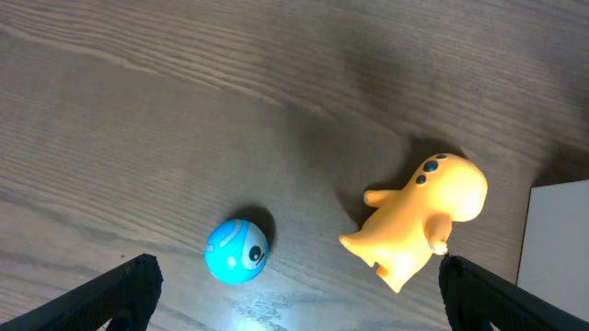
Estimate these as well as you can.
- After spinning the image a half circle, would the yellow dinosaur toy at pixel [403, 233] lie right or left of centre? Answer in JSON.
- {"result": "left"}
- Seen from the camera, which direction should I sweep my arm to get from the blue ball at pixel [236, 251] over to the yellow dinosaur toy at pixel [403, 233]: left or right? Answer in JSON.
- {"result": "right"}
